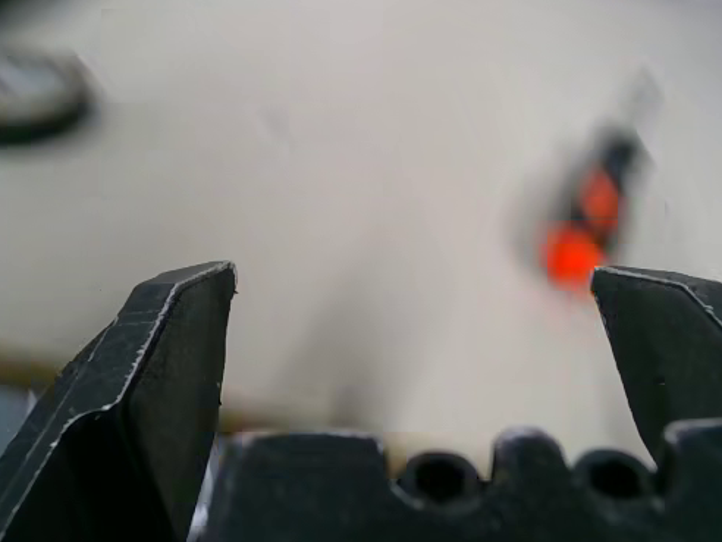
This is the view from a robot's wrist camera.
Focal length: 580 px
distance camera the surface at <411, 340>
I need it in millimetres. 175
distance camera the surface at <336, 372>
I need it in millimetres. 165
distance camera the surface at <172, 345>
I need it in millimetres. 71
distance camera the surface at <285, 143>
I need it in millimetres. 236
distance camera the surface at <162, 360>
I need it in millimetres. 68
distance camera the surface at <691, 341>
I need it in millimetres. 73
